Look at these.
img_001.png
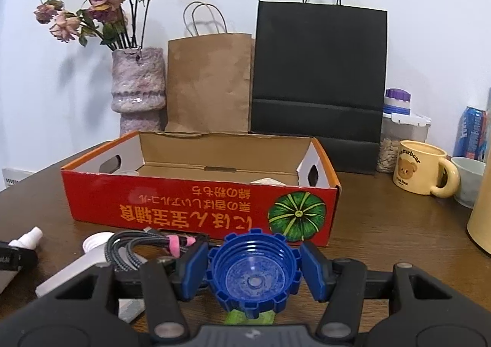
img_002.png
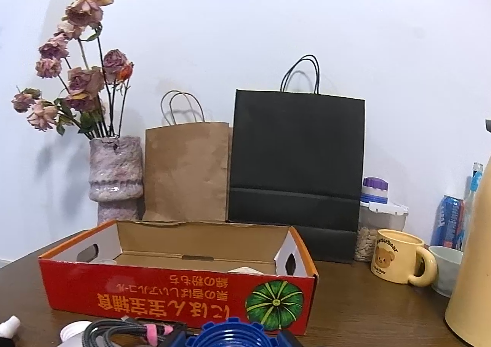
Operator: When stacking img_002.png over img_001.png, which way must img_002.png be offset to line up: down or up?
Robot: Up
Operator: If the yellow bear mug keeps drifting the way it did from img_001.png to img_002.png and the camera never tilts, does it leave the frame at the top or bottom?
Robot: Bottom
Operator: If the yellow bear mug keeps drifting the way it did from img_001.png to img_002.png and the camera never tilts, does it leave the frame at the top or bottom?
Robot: Bottom
